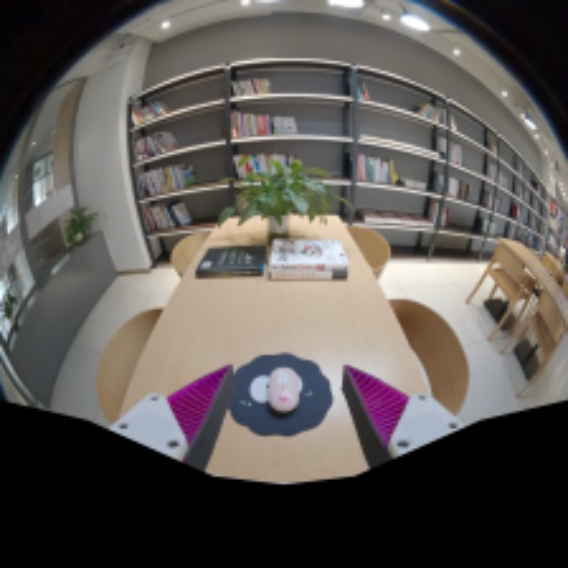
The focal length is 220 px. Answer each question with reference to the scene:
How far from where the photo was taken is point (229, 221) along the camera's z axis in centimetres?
123.5

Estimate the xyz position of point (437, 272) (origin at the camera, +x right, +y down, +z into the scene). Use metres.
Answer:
(1.783, -0.125, 2.138)

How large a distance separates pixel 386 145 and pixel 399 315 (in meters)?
1.760

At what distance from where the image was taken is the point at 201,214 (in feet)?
7.691

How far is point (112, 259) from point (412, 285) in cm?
347.4

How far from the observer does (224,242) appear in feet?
3.303

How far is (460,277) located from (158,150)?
3650mm

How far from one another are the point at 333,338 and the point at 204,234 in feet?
3.097

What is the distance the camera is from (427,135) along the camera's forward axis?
166.4 cm

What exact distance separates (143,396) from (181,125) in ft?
8.036

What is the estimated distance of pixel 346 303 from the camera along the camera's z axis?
64.4 cm

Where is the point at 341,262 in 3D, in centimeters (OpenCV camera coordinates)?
(19.0, -7.0, 73.1)

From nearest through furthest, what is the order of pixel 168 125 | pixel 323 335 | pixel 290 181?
pixel 323 335 → pixel 290 181 → pixel 168 125

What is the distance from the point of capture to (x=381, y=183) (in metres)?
1.913

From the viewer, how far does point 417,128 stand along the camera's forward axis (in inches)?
64.28

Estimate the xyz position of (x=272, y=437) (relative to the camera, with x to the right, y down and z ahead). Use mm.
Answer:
(-22, 287, 339)

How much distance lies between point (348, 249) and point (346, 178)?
140.3 centimetres

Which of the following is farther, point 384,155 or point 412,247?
point 412,247

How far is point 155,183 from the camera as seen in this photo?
6.139ft

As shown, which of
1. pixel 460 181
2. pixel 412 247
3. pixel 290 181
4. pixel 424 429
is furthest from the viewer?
pixel 412 247

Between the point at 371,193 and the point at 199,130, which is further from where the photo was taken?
the point at 371,193

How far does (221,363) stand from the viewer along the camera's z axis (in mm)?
480

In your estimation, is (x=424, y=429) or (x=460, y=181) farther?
(x=460, y=181)
